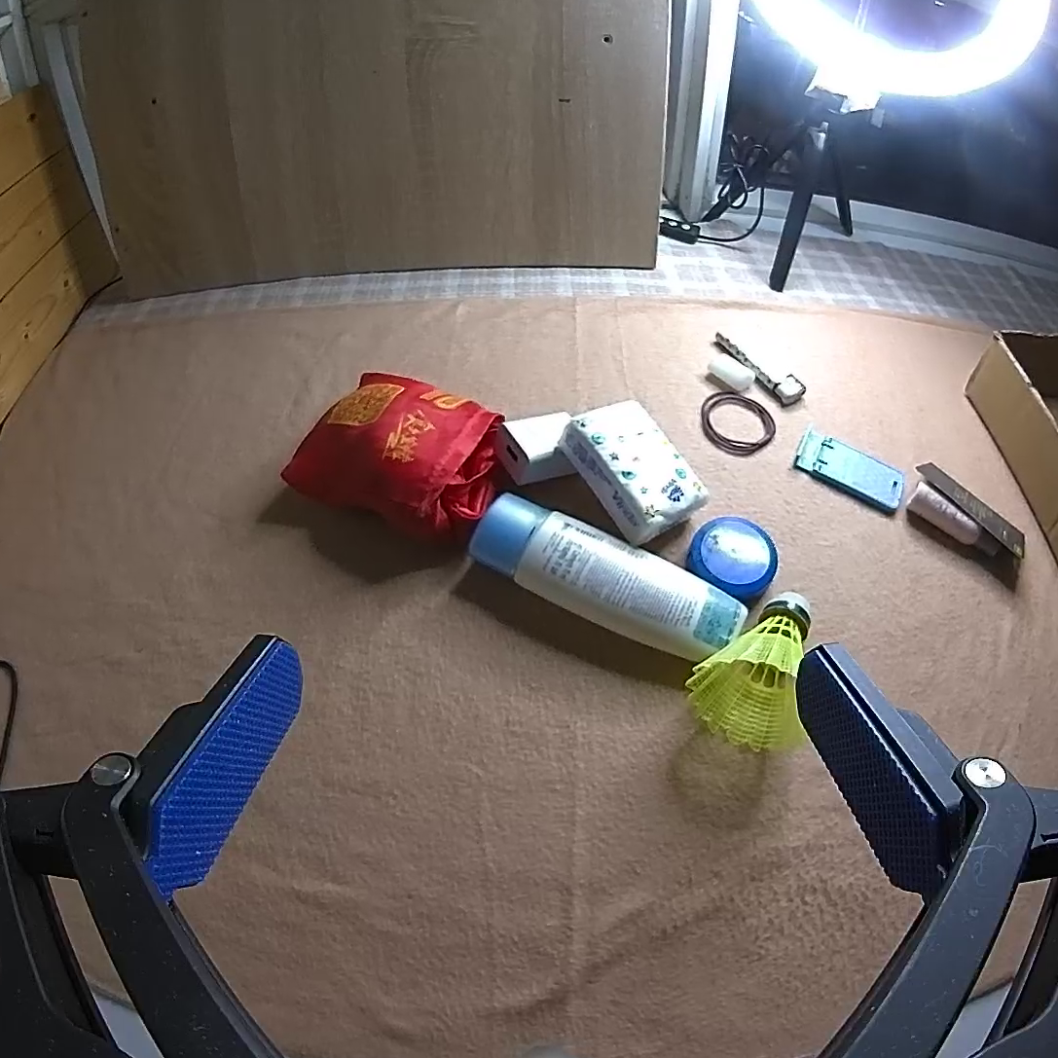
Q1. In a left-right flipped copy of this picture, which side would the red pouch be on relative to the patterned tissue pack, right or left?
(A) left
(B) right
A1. B

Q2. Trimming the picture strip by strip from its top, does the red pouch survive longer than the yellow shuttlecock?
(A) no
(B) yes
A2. A

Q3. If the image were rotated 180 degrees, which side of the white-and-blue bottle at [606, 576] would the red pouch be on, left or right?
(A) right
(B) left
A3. A

